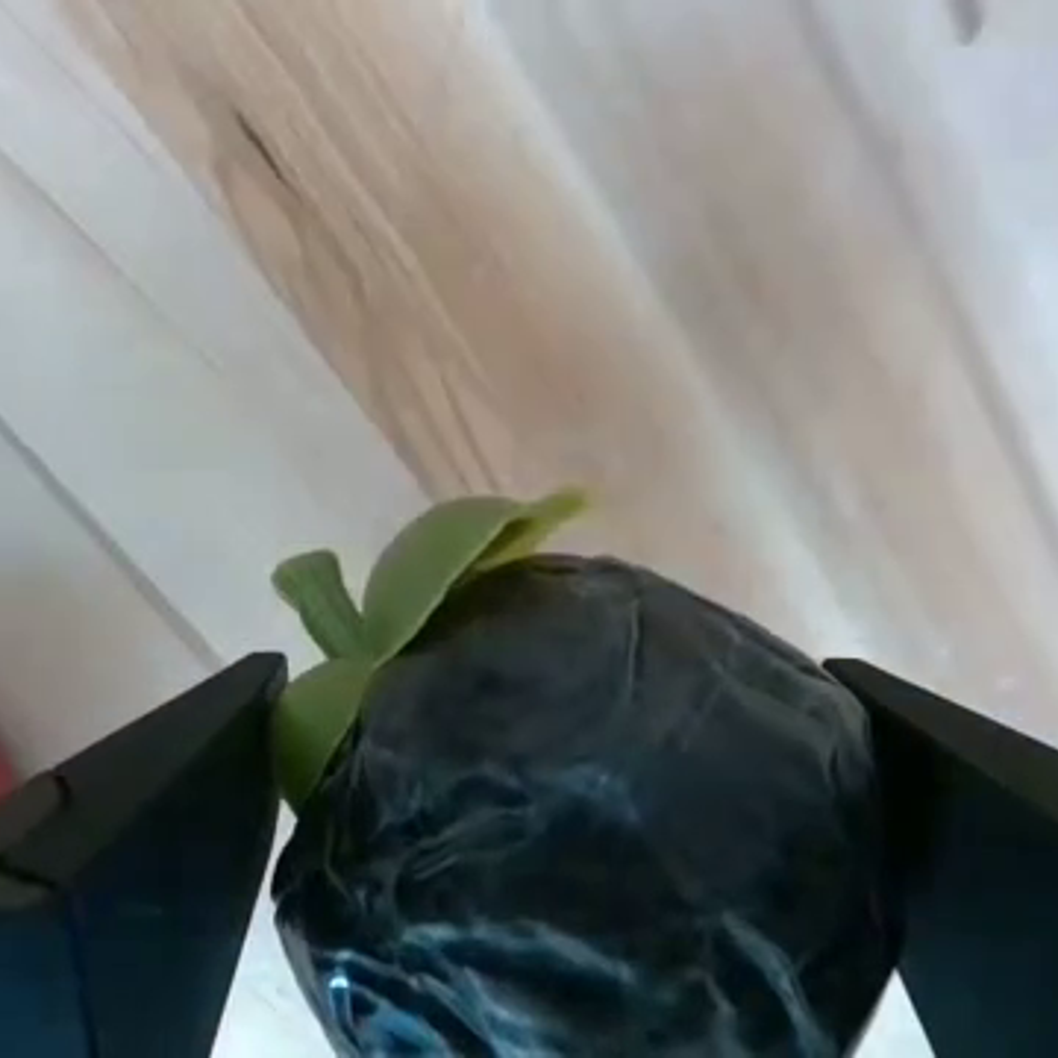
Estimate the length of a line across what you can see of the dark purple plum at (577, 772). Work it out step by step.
True span ≈ 5.5 cm
Endpoints: (277, 772), (874, 772)
Apparent span = 874 - 277 = 597 px
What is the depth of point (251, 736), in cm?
9.0
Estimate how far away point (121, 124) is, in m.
0.122
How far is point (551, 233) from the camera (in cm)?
12.9
